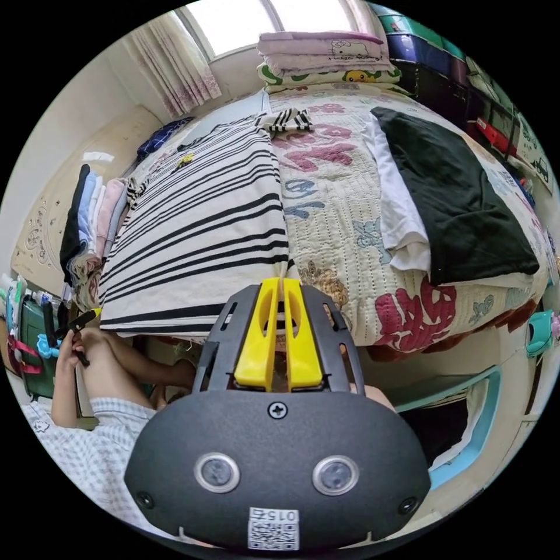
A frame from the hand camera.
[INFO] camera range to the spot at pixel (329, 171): 0.323 m
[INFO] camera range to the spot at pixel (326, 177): 0.319 m
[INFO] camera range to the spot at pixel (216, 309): 0.240 m
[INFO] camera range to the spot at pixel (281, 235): 0.255 m
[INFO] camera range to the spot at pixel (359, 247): 0.250 m
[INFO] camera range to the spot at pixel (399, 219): 0.199 m
